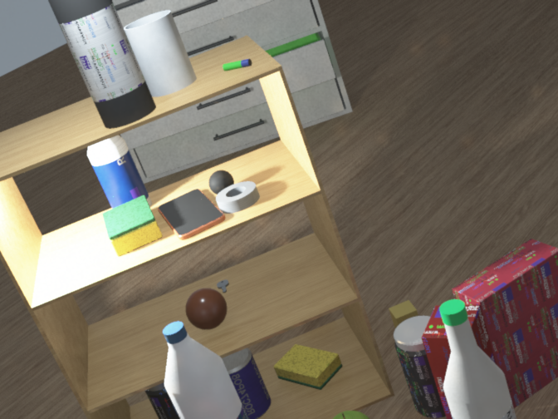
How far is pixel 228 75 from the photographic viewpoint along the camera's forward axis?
1155mm

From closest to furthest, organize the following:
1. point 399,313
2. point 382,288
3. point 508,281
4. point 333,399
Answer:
point 508,281
point 333,399
point 399,313
point 382,288

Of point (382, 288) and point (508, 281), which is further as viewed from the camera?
point (382, 288)

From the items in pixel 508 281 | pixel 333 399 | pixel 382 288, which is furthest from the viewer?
pixel 382 288

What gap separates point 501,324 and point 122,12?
61.67 inches

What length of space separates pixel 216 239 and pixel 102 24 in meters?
1.098

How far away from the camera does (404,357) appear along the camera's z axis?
1.214 metres

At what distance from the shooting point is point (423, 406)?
1.246 meters

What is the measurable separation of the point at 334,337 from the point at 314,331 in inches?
2.09

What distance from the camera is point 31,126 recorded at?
127.9cm

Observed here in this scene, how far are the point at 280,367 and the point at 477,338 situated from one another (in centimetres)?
45.6

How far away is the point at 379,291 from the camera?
1.626 meters

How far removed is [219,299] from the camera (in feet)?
4.246

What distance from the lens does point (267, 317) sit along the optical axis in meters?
1.293

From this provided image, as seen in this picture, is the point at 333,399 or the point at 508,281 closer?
the point at 508,281

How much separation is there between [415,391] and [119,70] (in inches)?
25.17

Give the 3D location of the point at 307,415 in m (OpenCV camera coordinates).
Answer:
(0.047, 0.339, 1.353)

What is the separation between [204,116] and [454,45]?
976 mm

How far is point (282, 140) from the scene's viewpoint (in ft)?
4.588

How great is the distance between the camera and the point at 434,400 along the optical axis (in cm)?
123.2

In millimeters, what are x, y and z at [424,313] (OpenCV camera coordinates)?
(268, 191, 1508)

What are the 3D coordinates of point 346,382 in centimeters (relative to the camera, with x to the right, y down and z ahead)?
(11.5, 29.5, 139.5)
